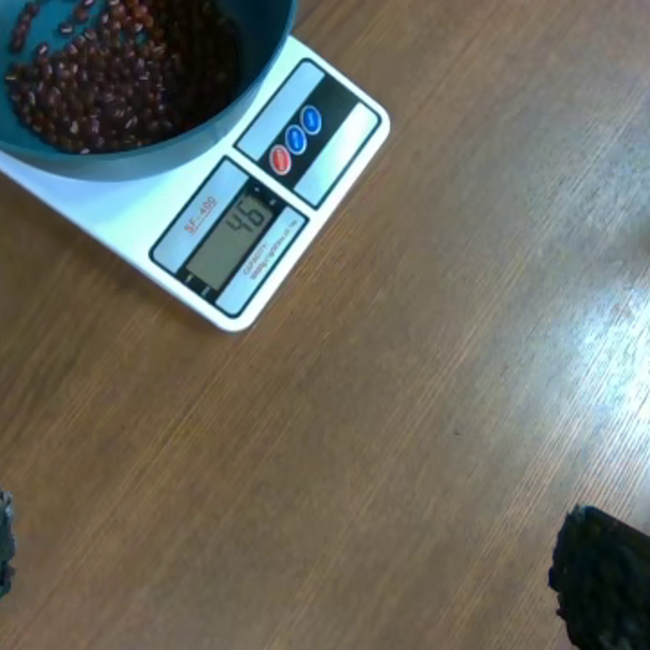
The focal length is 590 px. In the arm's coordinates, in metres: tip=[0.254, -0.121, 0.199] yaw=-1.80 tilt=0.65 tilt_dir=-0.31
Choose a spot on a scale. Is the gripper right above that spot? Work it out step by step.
Scale: at (213, 224)
Where the gripper would land: (264, 468)
Gap right in the picture ≈ -0.029 m
Gap up in the picture ≈ 0.123 m
Picture right, in the arm's axes = (cos(yaw), sin(yaw)) = (cos(-1.80), sin(-1.80)) = (-0.227, -0.974)
Picture up, in the arm's axes = (-sin(yaw), cos(yaw)) = (0.974, -0.227)
Move = gap right × picture right + gap up × picture up = -0.029 × (-0.227, -0.974) + 0.123 × (0.974, -0.227) = (0.126, 0.000) m
Goal = tip + move = (0.254, -0.121) + (0.126, 0.000) = (0.380, -0.121) m
Distance to move = √(0.126² + 0.000²) = 0.126 m
Lined up (within 0.02 m)? 0.126 ≥ 0.02, so no
